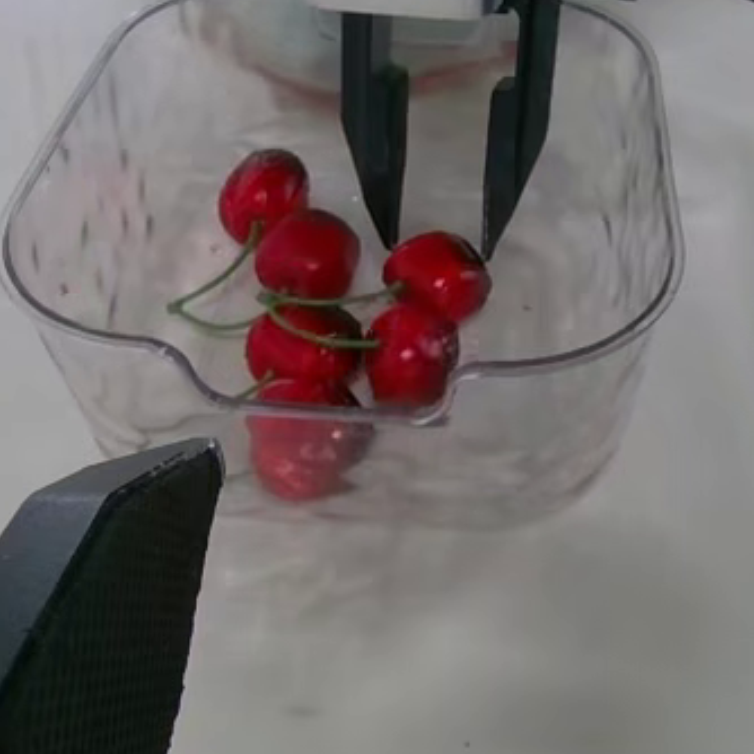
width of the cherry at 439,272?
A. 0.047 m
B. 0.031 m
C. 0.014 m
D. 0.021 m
B
